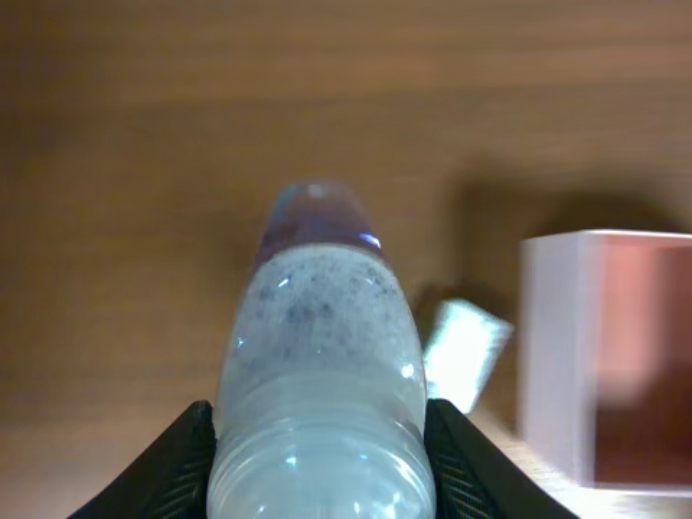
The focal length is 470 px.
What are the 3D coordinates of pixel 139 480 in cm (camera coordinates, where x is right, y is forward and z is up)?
(-2.8, 6.2, -3.0)

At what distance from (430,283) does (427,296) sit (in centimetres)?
1.2

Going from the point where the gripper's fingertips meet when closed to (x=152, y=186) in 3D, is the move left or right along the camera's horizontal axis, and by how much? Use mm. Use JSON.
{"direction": "left", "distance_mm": 164}

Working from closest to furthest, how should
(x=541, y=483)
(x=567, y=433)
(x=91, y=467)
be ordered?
(x=567, y=433)
(x=91, y=467)
(x=541, y=483)

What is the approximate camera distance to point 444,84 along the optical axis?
0.433 m

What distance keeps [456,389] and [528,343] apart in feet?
0.281

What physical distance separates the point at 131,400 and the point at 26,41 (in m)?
0.324

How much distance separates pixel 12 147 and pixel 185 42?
0.574ft

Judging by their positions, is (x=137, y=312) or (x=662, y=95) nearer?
(x=137, y=312)

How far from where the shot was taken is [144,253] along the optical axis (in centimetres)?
39.9

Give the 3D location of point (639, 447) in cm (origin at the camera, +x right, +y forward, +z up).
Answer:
(27.2, 44.2, -17.5)

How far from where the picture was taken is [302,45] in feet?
1.374

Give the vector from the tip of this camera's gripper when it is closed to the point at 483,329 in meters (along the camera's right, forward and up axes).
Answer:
(0.121, 0.307, -0.025)

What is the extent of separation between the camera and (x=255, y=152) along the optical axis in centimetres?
41.2

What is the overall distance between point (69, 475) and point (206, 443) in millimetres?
397

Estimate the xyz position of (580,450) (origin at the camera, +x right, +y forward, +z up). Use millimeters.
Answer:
(171, 347, -140)

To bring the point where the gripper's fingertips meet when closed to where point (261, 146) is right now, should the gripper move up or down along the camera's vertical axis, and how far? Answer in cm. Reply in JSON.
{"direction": "up", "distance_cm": 13.4}

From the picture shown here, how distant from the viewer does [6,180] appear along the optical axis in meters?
0.386

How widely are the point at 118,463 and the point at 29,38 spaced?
0.376 metres

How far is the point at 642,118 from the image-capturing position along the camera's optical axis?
0.455m

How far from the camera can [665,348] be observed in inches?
17.66

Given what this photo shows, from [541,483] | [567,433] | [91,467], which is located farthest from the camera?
[541,483]

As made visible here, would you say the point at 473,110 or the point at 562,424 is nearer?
the point at 562,424

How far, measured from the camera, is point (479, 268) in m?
0.433

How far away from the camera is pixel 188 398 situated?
39.9 cm

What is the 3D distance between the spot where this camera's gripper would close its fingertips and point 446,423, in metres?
0.026

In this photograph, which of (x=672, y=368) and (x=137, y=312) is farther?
(x=672, y=368)
